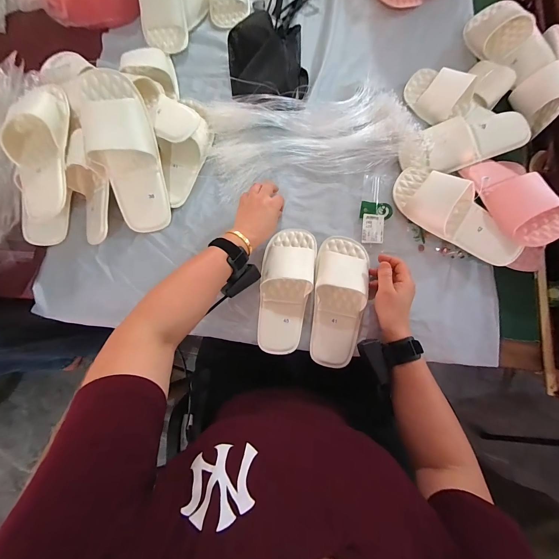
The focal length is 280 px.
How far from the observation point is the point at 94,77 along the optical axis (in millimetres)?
482

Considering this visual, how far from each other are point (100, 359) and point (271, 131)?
1.683 ft

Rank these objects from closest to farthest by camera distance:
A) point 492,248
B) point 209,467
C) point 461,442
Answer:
point 209,467
point 461,442
point 492,248

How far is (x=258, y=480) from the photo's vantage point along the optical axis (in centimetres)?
24.5

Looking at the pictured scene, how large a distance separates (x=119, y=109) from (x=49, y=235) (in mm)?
282

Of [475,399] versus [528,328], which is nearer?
[528,328]

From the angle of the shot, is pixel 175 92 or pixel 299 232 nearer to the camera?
pixel 299 232

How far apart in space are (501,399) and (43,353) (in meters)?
1.650

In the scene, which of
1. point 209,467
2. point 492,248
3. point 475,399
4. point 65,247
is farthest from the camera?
point 475,399

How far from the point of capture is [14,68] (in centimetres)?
54.4

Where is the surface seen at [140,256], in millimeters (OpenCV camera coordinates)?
(-274, -45, 559)

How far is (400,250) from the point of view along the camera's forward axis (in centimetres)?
54.5

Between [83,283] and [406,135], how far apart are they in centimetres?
71.4

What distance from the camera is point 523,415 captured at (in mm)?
1075

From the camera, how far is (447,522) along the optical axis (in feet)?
0.893

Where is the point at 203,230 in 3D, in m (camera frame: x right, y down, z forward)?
(-0.151, -0.099, 0.565)

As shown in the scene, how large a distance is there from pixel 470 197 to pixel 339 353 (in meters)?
0.381

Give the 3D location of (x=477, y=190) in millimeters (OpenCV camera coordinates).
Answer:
(378, -170, 533)

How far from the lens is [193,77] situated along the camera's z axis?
64.4cm

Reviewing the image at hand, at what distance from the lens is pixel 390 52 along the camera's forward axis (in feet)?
2.186

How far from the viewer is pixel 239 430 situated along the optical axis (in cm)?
30.5

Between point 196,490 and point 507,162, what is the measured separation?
78.0 centimetres

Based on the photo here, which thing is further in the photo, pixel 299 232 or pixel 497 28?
pixel 497 28
